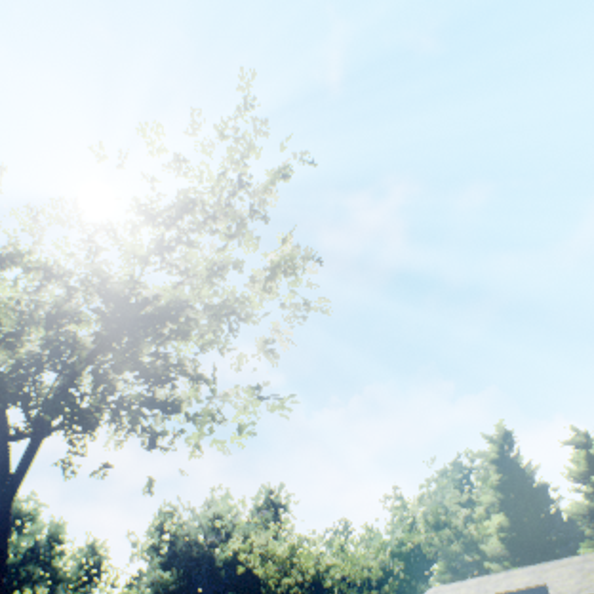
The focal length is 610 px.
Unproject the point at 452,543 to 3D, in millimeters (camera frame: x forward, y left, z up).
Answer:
(73687, -20155, -32317)

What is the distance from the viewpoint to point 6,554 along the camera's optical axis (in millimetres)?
15540

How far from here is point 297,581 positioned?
60780mm

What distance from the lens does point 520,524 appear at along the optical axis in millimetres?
51103

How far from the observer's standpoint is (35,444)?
17.2 metres

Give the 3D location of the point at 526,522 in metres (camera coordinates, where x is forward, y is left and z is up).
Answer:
(51.04, -20.66, -20.56)

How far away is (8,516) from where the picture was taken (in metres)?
16.1

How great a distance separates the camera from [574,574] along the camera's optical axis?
21687mm

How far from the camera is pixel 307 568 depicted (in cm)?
6281

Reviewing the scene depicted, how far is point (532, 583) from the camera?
72.8 feet

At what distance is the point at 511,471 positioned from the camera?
178 feet
